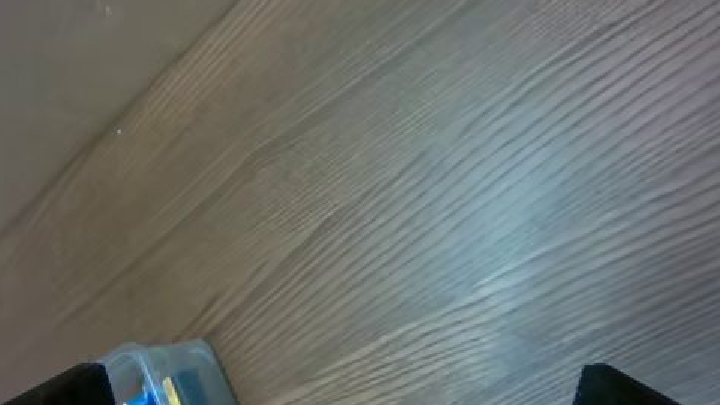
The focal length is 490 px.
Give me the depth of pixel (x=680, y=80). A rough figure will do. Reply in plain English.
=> Pixel (x=680, y=80) lies at roughly 36 centimeters from the camera.
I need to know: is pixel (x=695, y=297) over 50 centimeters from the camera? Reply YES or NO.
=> NO.
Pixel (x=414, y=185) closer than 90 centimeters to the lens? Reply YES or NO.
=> YES.
